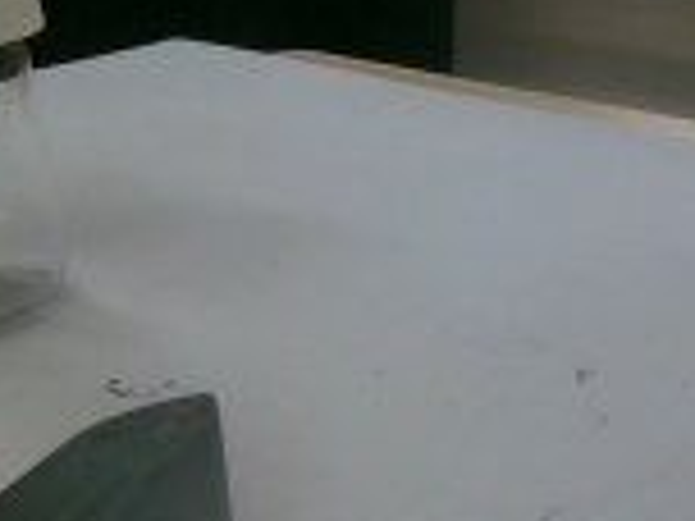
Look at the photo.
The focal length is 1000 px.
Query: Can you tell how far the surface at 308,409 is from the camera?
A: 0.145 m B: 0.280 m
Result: B
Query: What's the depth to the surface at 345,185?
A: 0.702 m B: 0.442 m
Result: B
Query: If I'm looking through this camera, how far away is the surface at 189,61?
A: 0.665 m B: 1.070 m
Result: A
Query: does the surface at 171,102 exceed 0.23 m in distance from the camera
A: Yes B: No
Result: A
